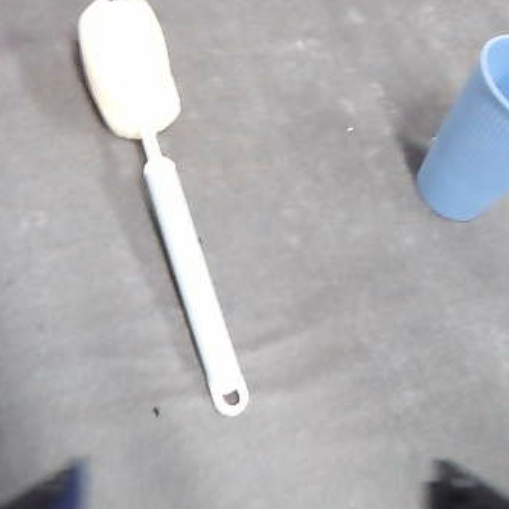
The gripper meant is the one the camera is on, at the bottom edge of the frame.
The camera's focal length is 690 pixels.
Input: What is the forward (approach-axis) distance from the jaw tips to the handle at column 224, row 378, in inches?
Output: 9.4 in
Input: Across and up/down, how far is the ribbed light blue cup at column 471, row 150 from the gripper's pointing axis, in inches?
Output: 5.3 in to the right, then 1.3 in up
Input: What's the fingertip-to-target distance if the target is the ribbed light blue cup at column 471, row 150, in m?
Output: 0.371 m
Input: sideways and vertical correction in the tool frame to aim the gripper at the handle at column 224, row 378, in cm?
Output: 1.9 cm to the left, then 8.0 cm down
